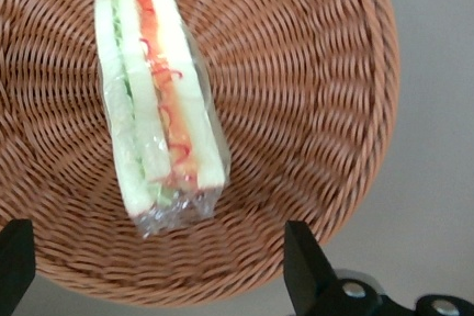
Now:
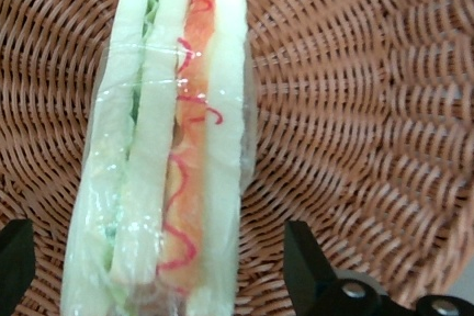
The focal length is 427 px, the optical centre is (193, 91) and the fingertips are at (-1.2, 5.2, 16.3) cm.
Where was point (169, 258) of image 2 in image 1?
[175, 159]
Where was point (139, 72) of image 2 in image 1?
[123, 68]
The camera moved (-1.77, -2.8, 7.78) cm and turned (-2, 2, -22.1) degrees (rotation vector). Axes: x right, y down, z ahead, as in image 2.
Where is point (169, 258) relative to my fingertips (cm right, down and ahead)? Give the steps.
Match in image 1: (175, 159)
Lens distortion: small
With the camera's turn undone = (175, 159) rotated by (2, -2, 22.1) degrees = (139, 130)
Parallax in y = 130 - 258 = -128 px
Pixels from centre = 130 - 91 = 39 px
Depth = (focal length * move down - pixels from centre * move ahead) / parallax = (427 * (-2.8) - 39 * 7.78) / (-128) = (-1195.6 - 303.42) / (-128) = -1499.02 / (-128) = 11.7 cm
Right of the camera = (x - centre x) * depth / focal length = (169 - 193) * 11.7 / 427 = -0.7 cm
Down from the camera = (y - centre y) * depth / focal length = (258 - 91) * 11.7 / 427 = 4.6 cm
Offset = (right, down, depth) - fingertips = (-0.7, 4.6, 11.7) - (-1.2, 5.2, 16.3) = (0.5, -0.6, -4.6) cm
If I closed now, would that point be between the fingertips? maybe
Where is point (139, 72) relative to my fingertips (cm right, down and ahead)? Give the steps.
Match in image 1: (123, 68)
Lens distortion: small
With the camera's turn undone = (123, 68) rotated by (2, -2, 22.1) degrees = (125, 25)
Parallax in y = 25 - 72 = -47 px
Pixels from centre = 25 - 91 = -66 px
Depth = (focal length * move down - pixels from centre * move ahead) / parallax = (427 * (-2.8) - (-66) * 7.78) / (-47) = (-1195.6 - (-513.48)) / (-47) = -682.12 / (-47) = 14.5 cm
Right of the camera = (x - centre x) * depth / focal length = (139 - 193) * 14.5 / 427 = -1.8 cm
Down from the camera = (y - centre y) * depth / focal length = (72 - 91) * 14.5 / 427 = -0.6 cm
Offset = (right, down, depth) - fingertips = (-1.8, -0.6, 14.5) - (-1.2, 5.2, 16.3) = (-0.6, -5.8, -1.8) cm
If I closed now, would that point be between the fingertips? no
